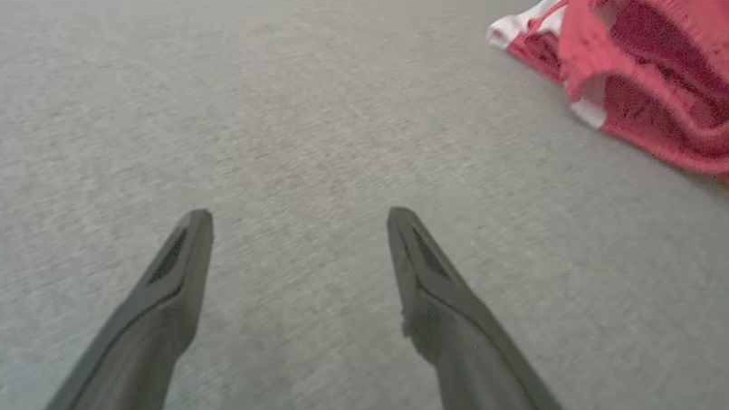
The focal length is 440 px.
> Work out whether pixel 1,117 or pixel 14,268 is the more distant one.
pixel 1,117
> Which one's further back, pixel 191,4 or pixel 28,121?
pixel 191,4
> Where along the depth axis is pixel 381,345, counting from the camera?
4.8 inches
